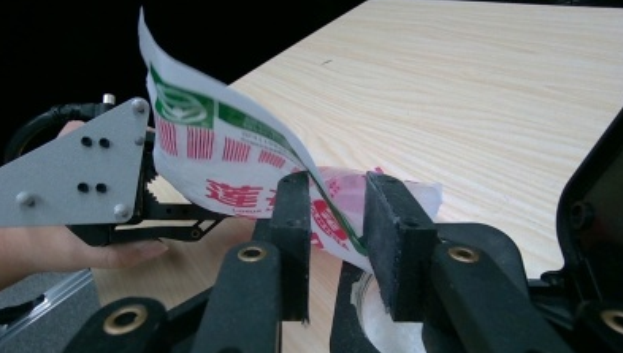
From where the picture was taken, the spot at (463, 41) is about 0.434 meters away.
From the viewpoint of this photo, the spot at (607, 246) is 0.110 meters away.
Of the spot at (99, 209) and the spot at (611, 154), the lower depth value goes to the spot at (611, 154).
